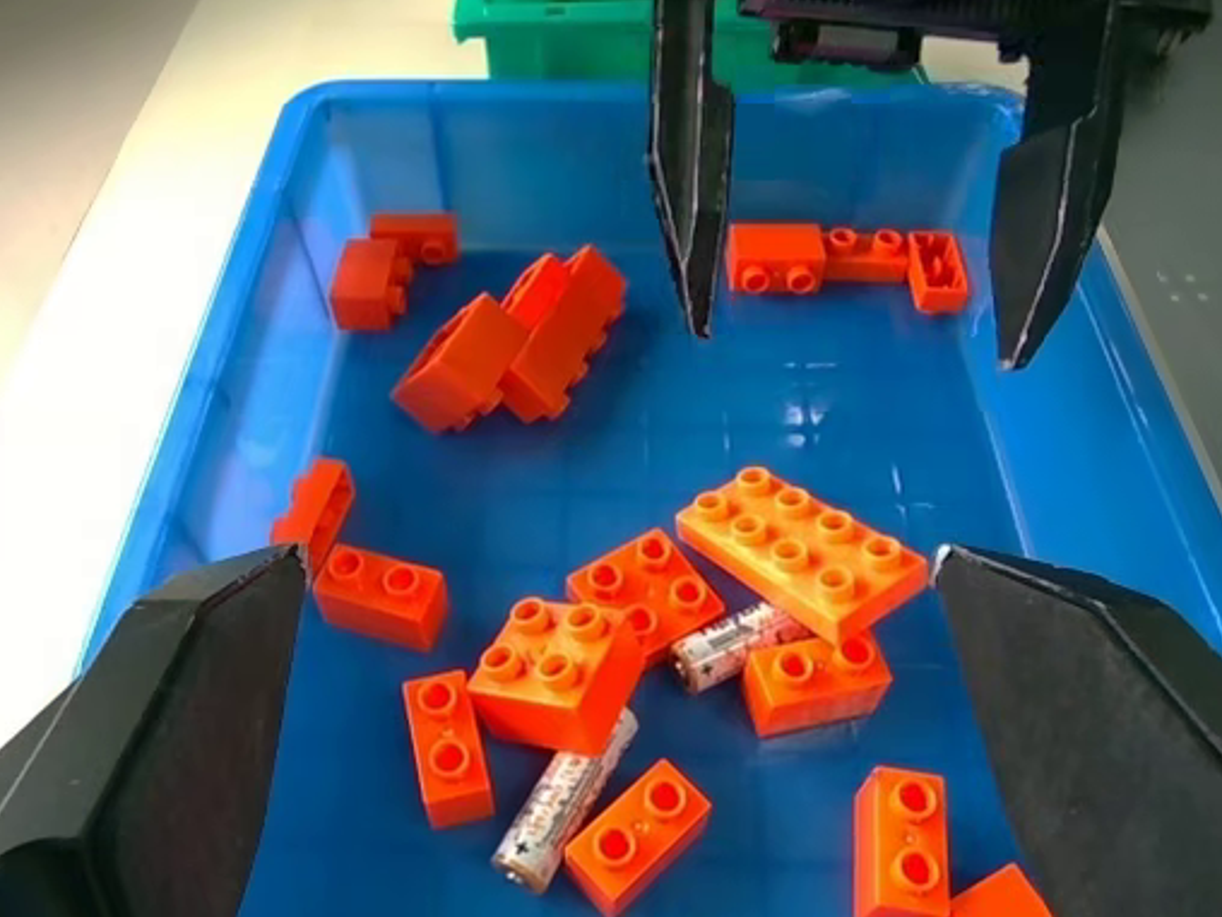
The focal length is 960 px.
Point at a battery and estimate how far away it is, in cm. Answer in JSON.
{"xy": [706, 658], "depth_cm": 22.4}
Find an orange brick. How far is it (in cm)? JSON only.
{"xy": [657, 817], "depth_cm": 19.6}
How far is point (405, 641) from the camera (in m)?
0.239
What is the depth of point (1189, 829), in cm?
6.3
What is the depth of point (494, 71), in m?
0.303
